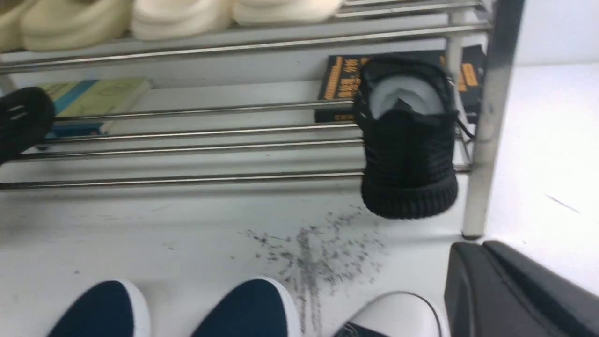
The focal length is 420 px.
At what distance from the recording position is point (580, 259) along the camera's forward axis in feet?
1.22

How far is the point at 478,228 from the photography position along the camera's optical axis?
1.337ft

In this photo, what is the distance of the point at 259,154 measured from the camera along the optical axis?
23.37 inches

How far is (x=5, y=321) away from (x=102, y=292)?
0.12 metres

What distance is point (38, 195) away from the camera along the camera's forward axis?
0.56 meters

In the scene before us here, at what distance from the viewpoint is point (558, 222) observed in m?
0.41

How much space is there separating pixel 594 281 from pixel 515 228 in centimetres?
7.7

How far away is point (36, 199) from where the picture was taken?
555 mm

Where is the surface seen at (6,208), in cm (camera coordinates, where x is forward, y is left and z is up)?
(54.6, 37.7, -4.7)

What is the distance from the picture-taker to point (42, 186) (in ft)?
1.86

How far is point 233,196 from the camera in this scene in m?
0.52

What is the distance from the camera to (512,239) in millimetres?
403

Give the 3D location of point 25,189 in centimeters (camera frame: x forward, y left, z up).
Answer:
(57.3, 36.9, -2.5)

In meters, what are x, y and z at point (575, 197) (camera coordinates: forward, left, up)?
(0.424, -0.275, -0.026)
